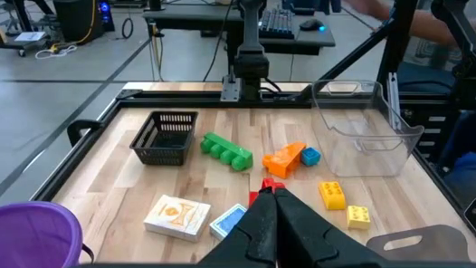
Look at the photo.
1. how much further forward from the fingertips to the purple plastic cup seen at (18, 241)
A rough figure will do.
Roughly 0.20 m ahead of the tips.
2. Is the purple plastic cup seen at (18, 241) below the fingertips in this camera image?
Yes.
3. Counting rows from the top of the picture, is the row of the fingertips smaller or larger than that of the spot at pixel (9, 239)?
The row number is smaller for the fingertips.
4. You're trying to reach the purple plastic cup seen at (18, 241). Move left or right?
Looks like left.
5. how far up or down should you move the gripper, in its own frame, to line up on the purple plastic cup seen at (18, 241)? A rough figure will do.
You'd move 0.17 m down.
